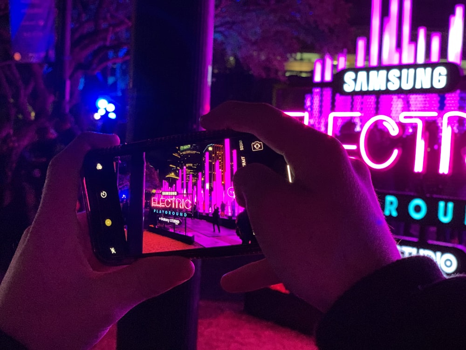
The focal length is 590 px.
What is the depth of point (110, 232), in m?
0.41
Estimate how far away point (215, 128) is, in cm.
39.1
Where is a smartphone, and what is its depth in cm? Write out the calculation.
Location: (172, 196)
Edge pixels: (87, 213), (288, 173)
Span in the image = sqrt((288 - 87)^2 + (213 - 173)^2) = 205 px
True span: about 14.3 cm
Distance = focal length * true span / span in the image = 590 * 14.3 / 205 = 41.2 cm
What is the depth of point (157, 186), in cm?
42.8
